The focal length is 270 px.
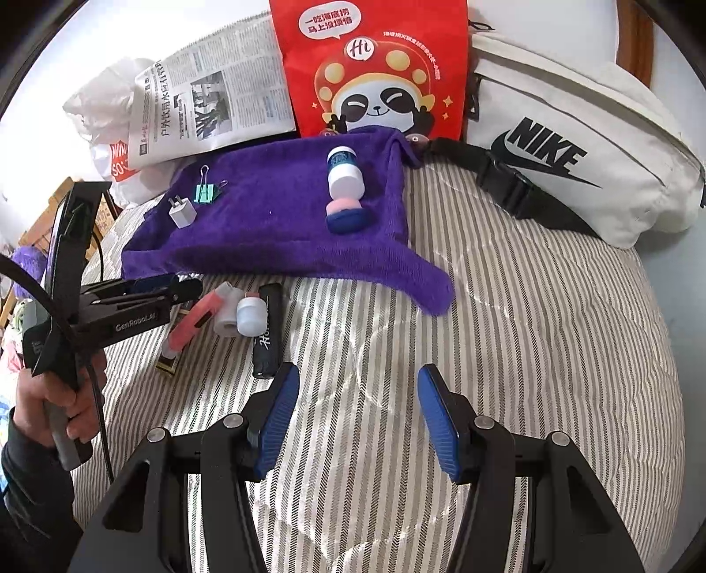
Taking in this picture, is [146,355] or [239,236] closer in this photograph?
[146,355]

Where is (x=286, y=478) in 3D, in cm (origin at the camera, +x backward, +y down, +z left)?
(-14.4, 11.5, 4.7)

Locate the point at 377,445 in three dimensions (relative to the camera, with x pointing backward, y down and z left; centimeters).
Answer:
(-15.2, 9.1, -1.2)

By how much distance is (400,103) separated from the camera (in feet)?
0.89

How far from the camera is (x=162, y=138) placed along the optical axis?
10.69 inches

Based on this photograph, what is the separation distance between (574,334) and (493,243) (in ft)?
0.38

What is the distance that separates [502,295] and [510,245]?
63 millimetres

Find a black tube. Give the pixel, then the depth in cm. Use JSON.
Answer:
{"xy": [269, 331], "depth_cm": 19.4}

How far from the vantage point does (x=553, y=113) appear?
0.18 meters

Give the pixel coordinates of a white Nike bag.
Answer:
[574, 150]

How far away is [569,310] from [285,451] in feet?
0.82

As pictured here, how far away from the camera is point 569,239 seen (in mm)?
226

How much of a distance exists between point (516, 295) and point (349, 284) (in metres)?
0.14

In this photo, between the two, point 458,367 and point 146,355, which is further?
point 146,355

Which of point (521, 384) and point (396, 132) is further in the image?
point (396, 132)

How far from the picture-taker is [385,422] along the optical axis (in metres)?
0.16

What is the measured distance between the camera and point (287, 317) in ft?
0.69

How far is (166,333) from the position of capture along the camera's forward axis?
21.7 cm

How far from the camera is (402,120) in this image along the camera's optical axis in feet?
0.95
